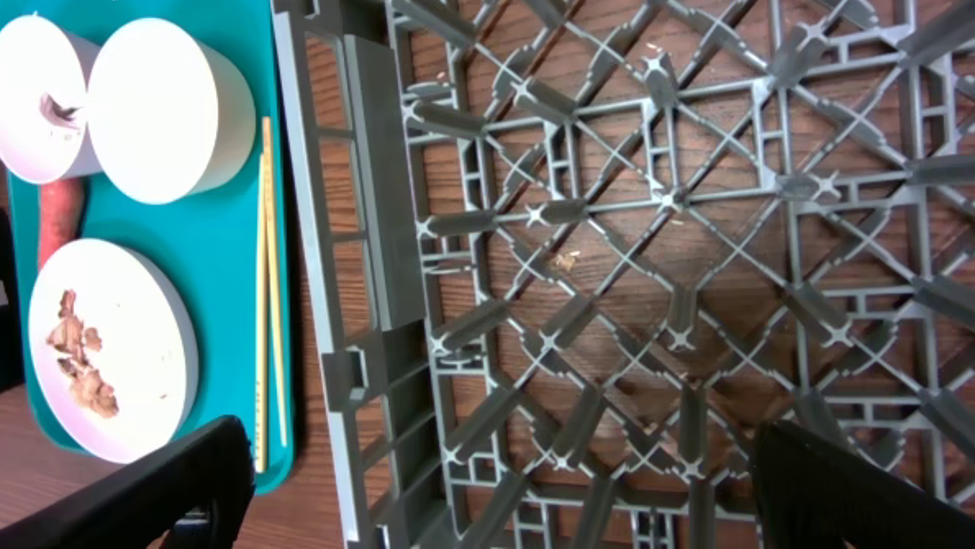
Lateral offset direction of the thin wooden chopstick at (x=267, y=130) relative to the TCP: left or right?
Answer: Going by the photo, left.
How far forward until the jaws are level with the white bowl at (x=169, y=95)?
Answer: The white bowl at (x=169, y=95) is 28.1 centimeters ahead.
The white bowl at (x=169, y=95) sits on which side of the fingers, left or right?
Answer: Pretty sure it's left.
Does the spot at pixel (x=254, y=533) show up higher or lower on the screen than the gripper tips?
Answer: In the 2D image, the spot at pixel (x=254, y=533) appears lower than the gripper tips.
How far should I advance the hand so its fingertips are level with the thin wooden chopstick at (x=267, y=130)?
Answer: 29.6 centimeters ahead.
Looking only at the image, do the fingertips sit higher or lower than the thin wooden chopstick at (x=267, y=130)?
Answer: The fingertips are lower in the image.
